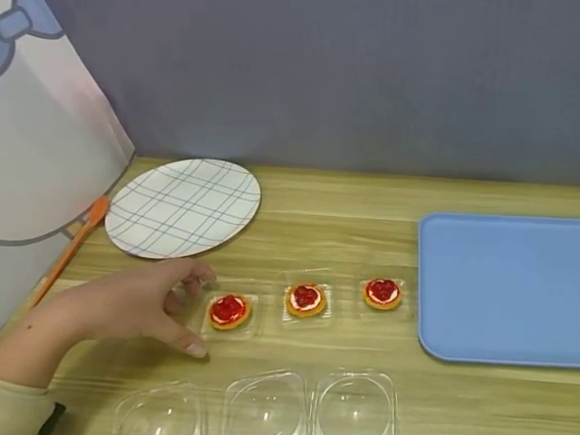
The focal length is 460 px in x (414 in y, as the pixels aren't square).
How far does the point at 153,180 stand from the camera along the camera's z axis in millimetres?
728

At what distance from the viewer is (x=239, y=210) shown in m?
0.67

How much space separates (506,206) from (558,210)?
2.96 inches

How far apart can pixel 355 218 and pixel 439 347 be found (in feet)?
0.70

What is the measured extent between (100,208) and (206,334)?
0.27 metres

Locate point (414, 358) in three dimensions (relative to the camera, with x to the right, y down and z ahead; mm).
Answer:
(131, 164, 492)

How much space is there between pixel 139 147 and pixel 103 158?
71 millimetres

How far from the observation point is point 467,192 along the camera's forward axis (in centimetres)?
62.6

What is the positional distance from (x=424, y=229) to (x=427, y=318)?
5.41 inches

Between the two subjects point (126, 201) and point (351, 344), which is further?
point (126, 201)

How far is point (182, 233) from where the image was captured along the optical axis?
2.132 feet

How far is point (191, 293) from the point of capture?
577 mm

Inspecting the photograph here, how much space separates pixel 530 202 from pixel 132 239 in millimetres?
537

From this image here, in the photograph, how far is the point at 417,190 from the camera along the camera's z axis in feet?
2.11

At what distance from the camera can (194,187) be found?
71.0cm

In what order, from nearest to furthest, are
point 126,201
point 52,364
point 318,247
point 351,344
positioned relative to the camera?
point 52,364 < point 351,344 < point 318,247 < point 126,201

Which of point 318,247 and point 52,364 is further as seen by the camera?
point 318,247

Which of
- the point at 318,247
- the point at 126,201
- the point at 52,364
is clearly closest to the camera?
the point at 52,364

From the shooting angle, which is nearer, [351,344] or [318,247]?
[351,344]

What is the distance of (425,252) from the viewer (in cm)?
56.7

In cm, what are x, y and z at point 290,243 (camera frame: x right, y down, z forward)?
(0.2, 3.6, 61.4)

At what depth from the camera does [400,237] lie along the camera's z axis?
0.59 metres

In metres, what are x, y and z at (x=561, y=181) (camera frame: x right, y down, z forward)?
(0.392, -0.053, 0.610)
